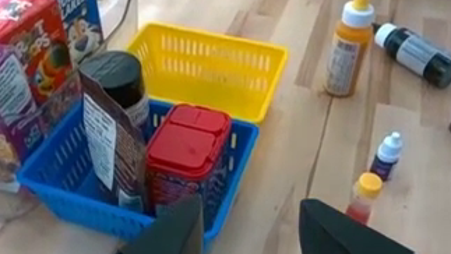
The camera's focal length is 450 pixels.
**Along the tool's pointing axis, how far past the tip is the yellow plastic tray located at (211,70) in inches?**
~15 in.

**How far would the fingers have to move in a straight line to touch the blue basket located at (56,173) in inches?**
~11 in.

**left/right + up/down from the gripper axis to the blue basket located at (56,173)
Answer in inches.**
Left by 5 in and down by 4 in.

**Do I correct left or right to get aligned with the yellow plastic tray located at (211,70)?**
Left.

